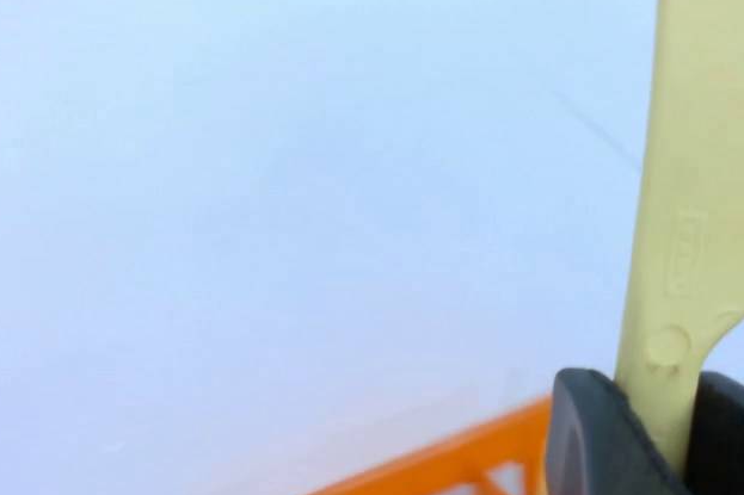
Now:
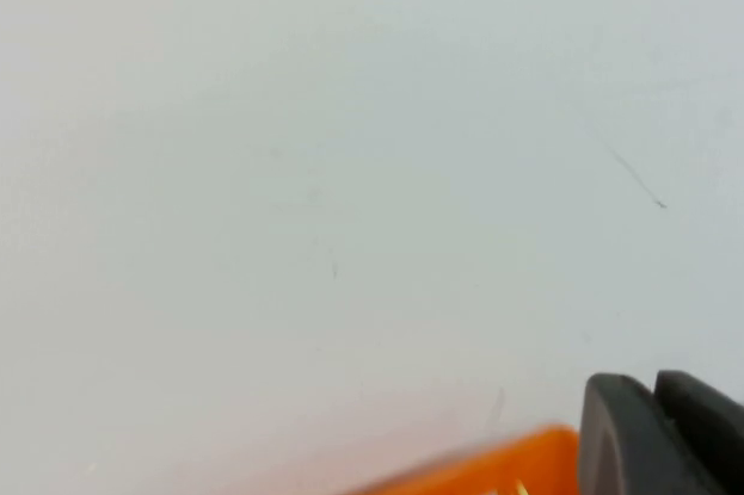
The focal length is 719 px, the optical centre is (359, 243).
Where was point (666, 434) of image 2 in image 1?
on the gripper
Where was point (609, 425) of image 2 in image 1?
on the gripper
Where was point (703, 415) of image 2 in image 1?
on the gripper
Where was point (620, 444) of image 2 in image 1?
on the gripper
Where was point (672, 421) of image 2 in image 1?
on the gripper
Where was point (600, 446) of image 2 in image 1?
on the gripper
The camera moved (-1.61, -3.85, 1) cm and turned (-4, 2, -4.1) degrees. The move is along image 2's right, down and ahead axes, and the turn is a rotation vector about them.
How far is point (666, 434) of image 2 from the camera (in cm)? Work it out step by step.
Same point in image 1: it moves with the camera, so can't triangulate
Depth by eye ≈ 9.0 cm
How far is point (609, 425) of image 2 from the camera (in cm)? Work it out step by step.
Same point in image 1: it moves with the camera, so can't triangulate
Depth by eye ≈ 9.7 cm
